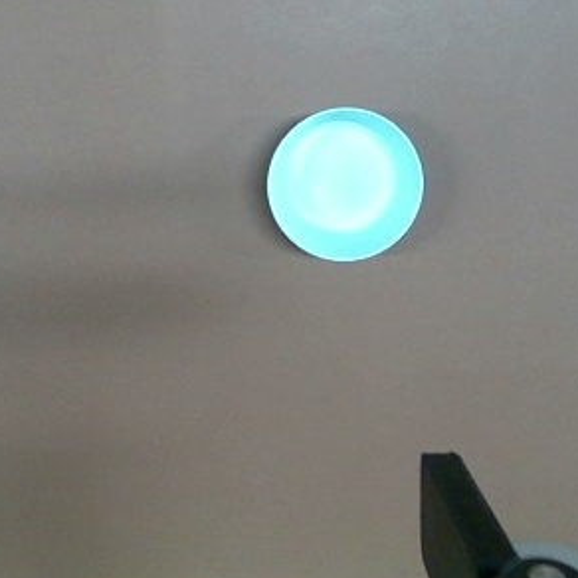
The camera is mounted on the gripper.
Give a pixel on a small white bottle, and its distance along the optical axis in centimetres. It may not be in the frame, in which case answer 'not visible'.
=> not visible
